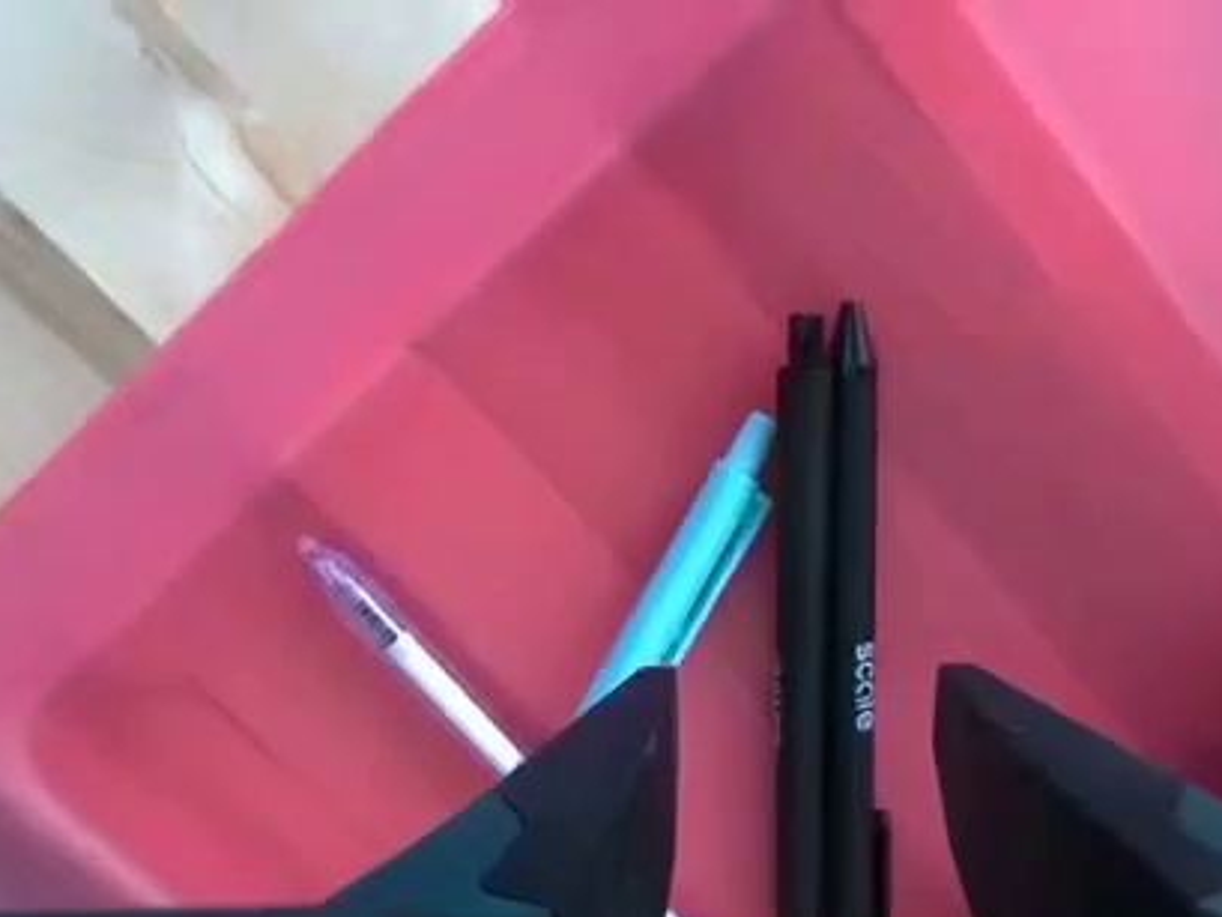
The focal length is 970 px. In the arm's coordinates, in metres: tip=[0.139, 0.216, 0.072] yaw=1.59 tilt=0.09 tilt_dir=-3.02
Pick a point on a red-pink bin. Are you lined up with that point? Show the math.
Red-pink bin: pixel (1112, 377)
Going straight down, the gripper lands at: (788, 533)
Offset right in the picture ≈ 0.062 m
Offset up in the picture ≈ 0.028 m
Picture right, in the arm's axes = (cos(yaw), sin(yaw)) = (cos(1.59), sin(1.59)) = (-0.019, 1.000)
Picture up, in the arm's axes = (-sin(yaw), cos(yaw)) = (-1.000, -0.019)
Move = offset right * picture right + offset up * picture up = 0.062 * (-0.019, 1.000) + 0.028 * (-1.000, -0.019) = (-0.029, 0.061) m
New position = tip + move = (0.139, 0.216) + (-0.029, 0.061) = (0.110, 0.277) m
Length of the move = sqrt((-0.029)^2 + 0.061^2) = 0.068 m
Lined up (within 0.02 m)? 0.068 >= 0.02, so no
